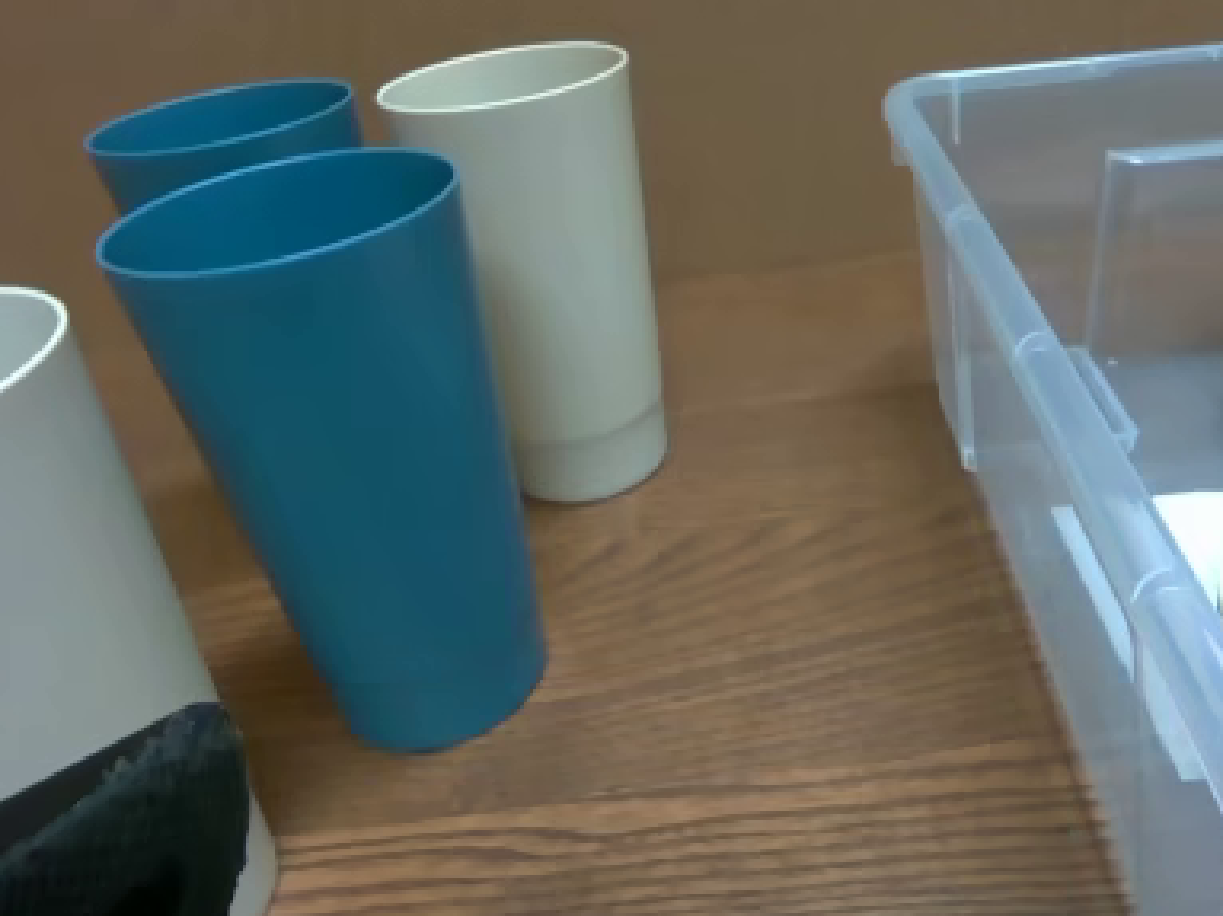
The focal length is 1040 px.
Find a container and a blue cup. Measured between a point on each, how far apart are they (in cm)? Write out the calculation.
Container: at (1125, 170), depth ~ 43.6 cm
Blue cup: at (288, 272), depth ~ 23.1 cm
Offset across the image ~ 26.7 cm
Depth offset = 43.6 - 23.1 = 20.5 cm
Distance = sqrt(offset across the image**2 + depth offset**2) = sqrt(26.7**2 + 20.5**2) = 33.7 cm
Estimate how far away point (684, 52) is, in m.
0.559
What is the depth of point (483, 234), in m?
0.357
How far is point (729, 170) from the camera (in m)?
0.595
